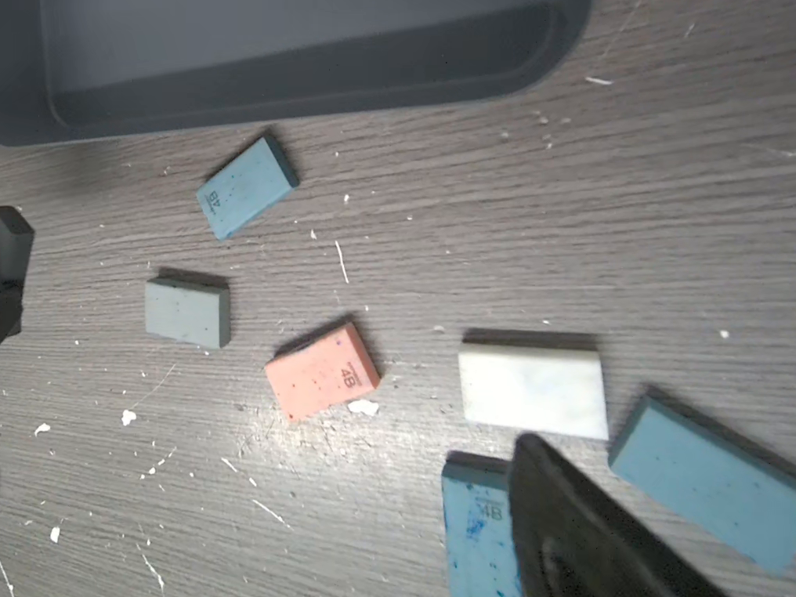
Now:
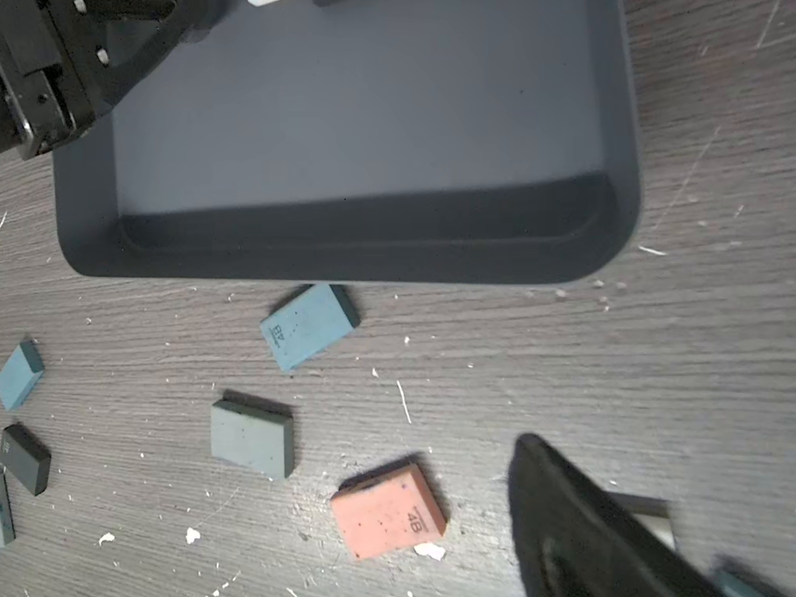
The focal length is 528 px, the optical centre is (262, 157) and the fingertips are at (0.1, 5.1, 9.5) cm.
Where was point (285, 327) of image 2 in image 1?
[221, 193]
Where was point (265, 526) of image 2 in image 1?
[202, 400]
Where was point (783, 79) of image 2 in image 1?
out of view
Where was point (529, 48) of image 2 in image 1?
out of view
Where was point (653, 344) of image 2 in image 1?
[593, 178]
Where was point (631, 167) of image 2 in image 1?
out of view
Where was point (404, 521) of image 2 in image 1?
[338, 377]
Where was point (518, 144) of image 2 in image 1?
out of view
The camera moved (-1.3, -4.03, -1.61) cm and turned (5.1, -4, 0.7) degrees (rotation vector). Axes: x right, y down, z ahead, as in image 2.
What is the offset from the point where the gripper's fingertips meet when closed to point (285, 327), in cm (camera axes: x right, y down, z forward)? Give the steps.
Match in image 1: (221, 193)
Lens distortion: small, but non-square pixels can throw off triangulation
Depth ≈ 25.5 cm
Right of the camera ≈ 1.1 cm
Down from the camera ≈ 7.7 cm
Offset = (right, down, depth) - fingertips = (1.1, 7.7, 25.5) - (0.1, 5.1, 9.5) = (1.0, 2.6, 16.0) cm
Between the fingers? no
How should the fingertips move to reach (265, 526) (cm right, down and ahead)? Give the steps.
Match in image 1: (202, 400)
Lens distortion: small, but non-square pixels can throw off triangulation
Depth ≈ 27.3 cm
Right of the camera ≈ 0.2 cm
Down from the camera ≈ 17.8 cm
Offset = (right, down, depth) - fingertips = (0.2, 17.8, 27.3) - (0.1, 5.1, 9.5) = (0.1, 12.7, 17.8) cm
Between the fingers? no
